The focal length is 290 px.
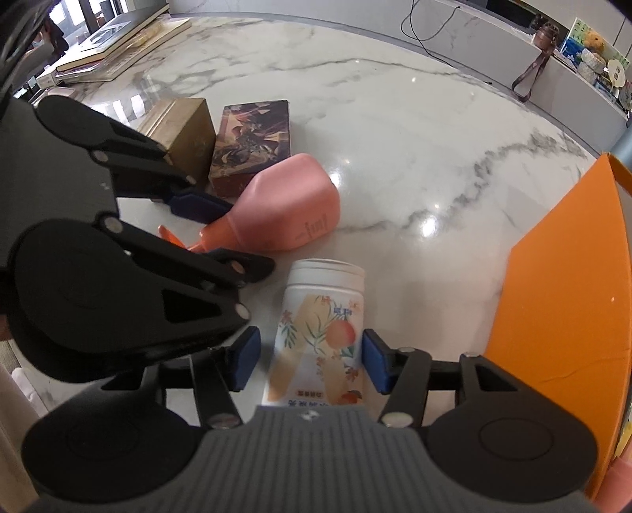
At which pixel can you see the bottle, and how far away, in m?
(284, 209), 0.154 m

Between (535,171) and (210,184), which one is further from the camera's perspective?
(535,171)

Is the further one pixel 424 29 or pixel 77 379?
pixel 424 29

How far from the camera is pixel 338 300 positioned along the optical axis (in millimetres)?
138

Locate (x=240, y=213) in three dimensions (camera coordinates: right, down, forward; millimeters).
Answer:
(-40, -29, 161)

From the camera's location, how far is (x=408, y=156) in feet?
0.755

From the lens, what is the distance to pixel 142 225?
0.199 m

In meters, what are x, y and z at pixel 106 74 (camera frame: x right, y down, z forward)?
(-0.320, -0.300, 0.304)

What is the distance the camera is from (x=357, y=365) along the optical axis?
5.23 inches

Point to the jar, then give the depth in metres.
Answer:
(320, 328), 0.133 metres

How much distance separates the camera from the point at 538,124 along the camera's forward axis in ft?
0.909

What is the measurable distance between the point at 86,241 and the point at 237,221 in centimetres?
10.1

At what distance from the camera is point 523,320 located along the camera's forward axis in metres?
0.135

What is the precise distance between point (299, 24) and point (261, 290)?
0.448 m

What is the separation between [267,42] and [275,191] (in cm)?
33.0

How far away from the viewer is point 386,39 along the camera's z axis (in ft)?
3.787

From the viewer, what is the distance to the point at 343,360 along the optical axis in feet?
0.426

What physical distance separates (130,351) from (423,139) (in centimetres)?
26.9

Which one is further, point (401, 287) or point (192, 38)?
point (192, 38)
